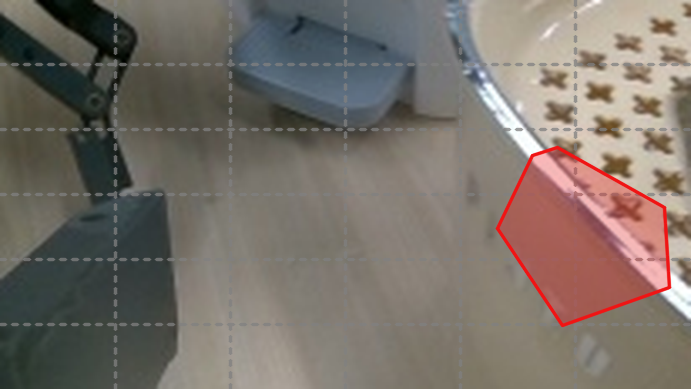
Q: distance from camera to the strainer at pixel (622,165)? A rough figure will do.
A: 0.15 m
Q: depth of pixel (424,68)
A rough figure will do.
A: 0.28 m
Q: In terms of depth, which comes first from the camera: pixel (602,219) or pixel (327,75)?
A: pixel (602,219)
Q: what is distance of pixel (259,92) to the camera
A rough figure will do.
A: 0.28 m
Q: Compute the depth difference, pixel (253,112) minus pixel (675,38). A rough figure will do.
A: 0.13 m
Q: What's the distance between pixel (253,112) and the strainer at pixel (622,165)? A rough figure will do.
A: 0.19 m
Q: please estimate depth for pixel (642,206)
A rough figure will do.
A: 0.15 m
